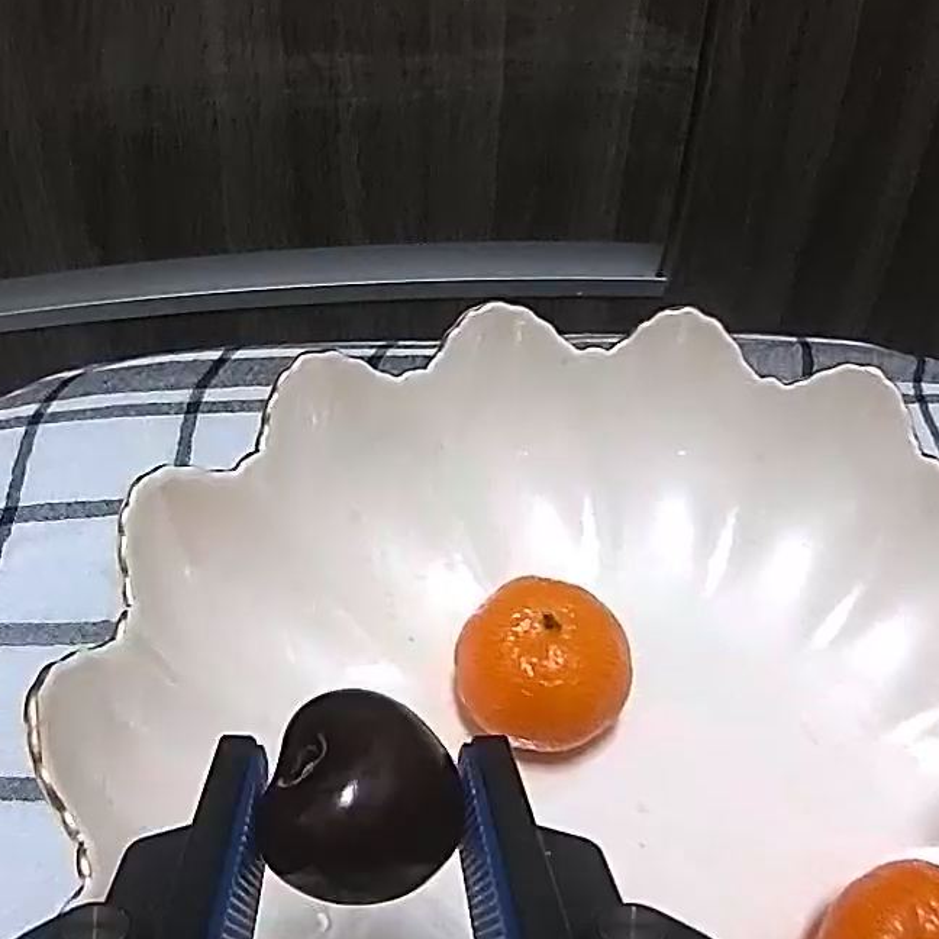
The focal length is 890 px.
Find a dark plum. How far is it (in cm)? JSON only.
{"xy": [367, 809], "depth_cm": 10.8}
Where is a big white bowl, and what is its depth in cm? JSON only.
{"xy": [874, 673], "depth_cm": 24.1}
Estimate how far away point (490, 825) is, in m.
0.097
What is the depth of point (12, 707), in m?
0.248
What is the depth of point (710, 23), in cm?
41.1
